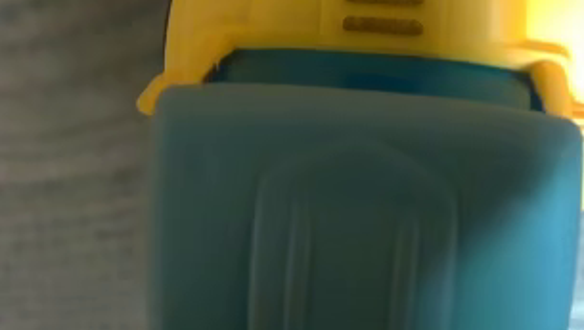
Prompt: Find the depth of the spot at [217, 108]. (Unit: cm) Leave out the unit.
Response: 6.3

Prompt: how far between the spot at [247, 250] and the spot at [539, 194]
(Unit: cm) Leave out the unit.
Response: 2.9

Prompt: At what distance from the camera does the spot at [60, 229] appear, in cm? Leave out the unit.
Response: 14.6

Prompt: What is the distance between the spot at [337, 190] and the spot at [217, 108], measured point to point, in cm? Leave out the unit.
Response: 1.4

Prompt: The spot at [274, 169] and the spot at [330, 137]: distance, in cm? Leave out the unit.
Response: 0.6

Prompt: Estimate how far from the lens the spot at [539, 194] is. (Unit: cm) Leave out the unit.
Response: 5.7

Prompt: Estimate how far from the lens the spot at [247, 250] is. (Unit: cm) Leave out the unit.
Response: 6.3

